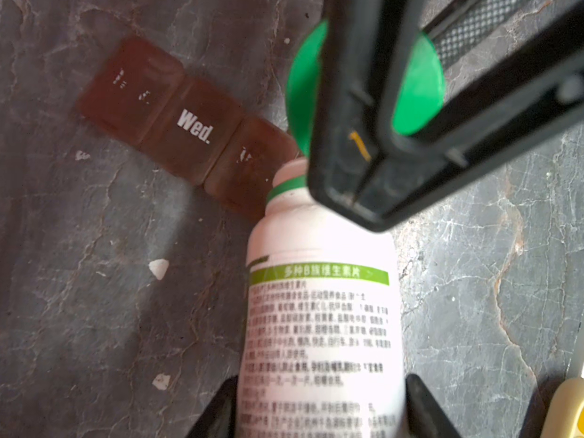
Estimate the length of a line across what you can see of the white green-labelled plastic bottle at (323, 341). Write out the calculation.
Real size ≈ 4.2 cm
Opposite edges: (245, 335), (403, 348)
Apparent size = sqrt((403 - 245)^2 + (348 - 335)^2) = 159 px
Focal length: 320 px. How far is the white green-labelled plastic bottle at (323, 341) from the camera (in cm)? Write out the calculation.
Depth = focal length * real size / apparent size = 320 * 4.2 / 159 = 8.5 cm
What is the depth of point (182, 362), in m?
0.149
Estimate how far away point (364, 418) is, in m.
0.071
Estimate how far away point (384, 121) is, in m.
0.041
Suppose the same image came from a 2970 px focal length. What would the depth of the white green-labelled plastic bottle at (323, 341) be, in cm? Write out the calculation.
Depth = focal length * real size / apparent size = 2970 * 4.2 / 159 = 78.5 cm
